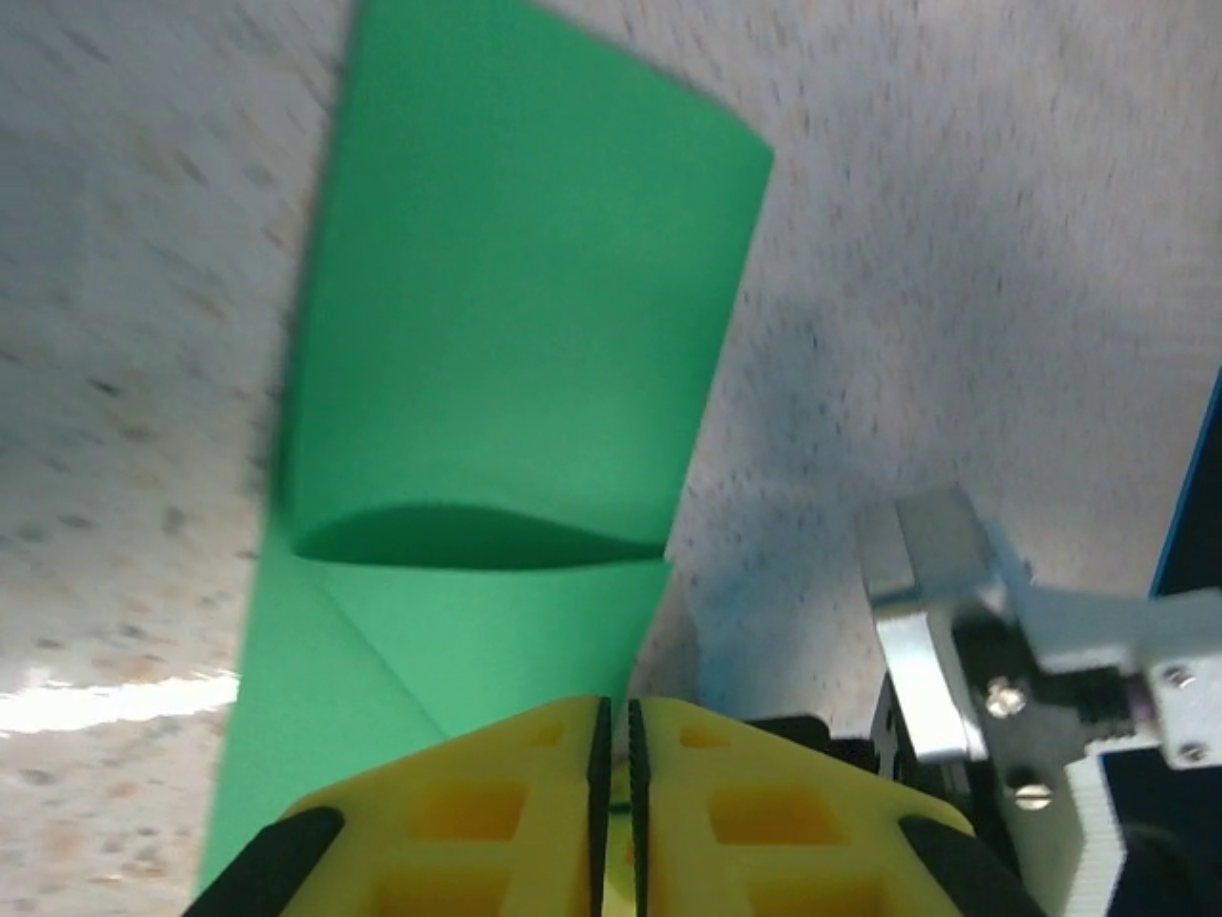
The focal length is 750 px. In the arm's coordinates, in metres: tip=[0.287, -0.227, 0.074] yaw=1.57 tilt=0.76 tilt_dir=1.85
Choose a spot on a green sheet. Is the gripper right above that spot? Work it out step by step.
Green sheet: at (537, 220)
Where the gripper would land: (393, 568)
Gap right in the picture ≈ 0.034 m
Gap up in the picture ≈ 0.063 m
Picture right, in the arm's axes = (cos(yaw), sin(yaw)) = (cos(1.57), sin(1.57)) = (0.001, 1.000)
Picture up, in the arm's axes = (-sin(yaw), cos(yaw)) = (-1.000, 0.001)
Move = gap right · picture right + gap up · picture up = 0.034 · (0.001, 1.000) + 0.063 · (-1.000, 0.001) = (-0.063, 0.034) m
Goal = tip + move = (0.287, -0.227) + (-0.063, 0.034) = (0.224, -0.193) m
Length of the move = √((-0.063)² + 0.034²) = 0.072 m
Lined up (within 0.02 m)? 0.072 ≥ 0.02, so no
